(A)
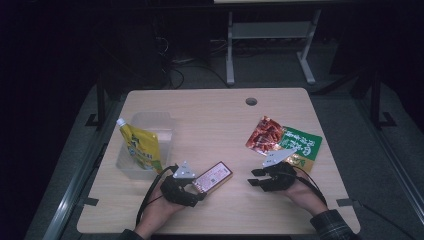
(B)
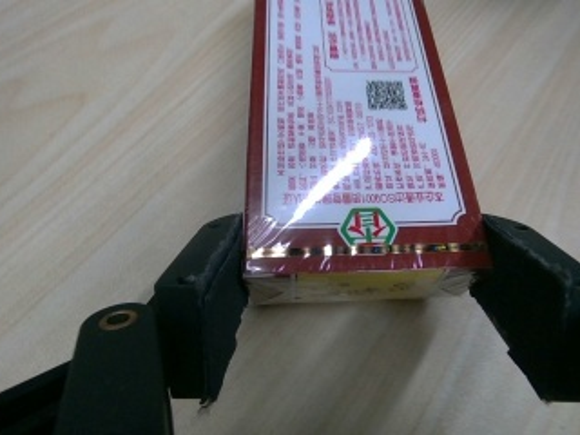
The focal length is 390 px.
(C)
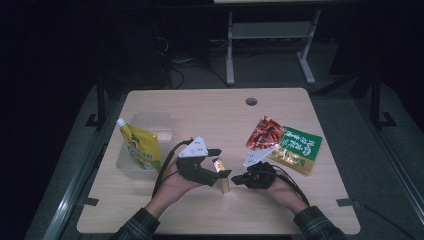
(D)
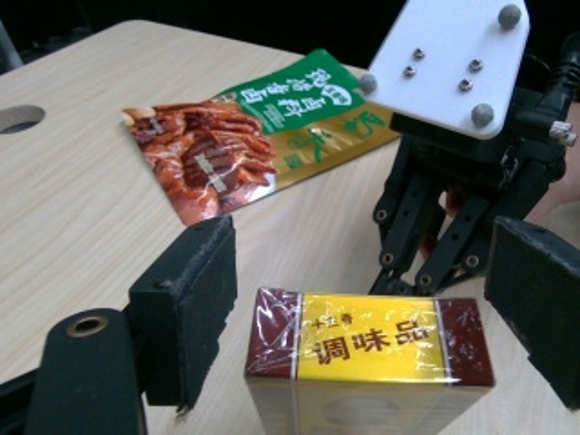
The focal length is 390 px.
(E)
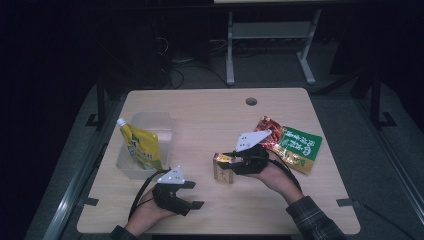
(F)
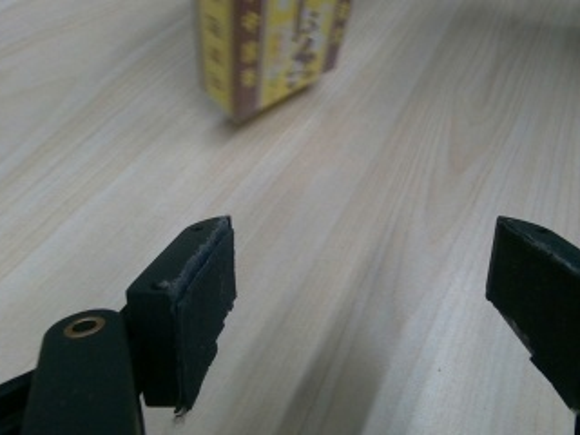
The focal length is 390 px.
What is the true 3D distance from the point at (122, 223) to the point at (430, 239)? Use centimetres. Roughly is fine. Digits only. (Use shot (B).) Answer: 10
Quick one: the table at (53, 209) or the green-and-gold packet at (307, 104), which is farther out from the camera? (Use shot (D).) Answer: green-and-gold packet
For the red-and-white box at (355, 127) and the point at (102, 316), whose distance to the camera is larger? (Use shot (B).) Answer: red-and-white box at (355, 127)
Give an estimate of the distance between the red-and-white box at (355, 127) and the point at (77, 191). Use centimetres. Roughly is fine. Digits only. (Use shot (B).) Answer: 9
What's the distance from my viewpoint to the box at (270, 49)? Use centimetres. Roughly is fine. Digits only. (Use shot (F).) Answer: 15
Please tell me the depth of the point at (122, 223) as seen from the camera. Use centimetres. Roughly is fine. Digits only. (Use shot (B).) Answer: 13
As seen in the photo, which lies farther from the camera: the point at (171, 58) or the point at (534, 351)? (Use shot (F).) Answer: point at (171, 58)
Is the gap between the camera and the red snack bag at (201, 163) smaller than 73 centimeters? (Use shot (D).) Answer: yes
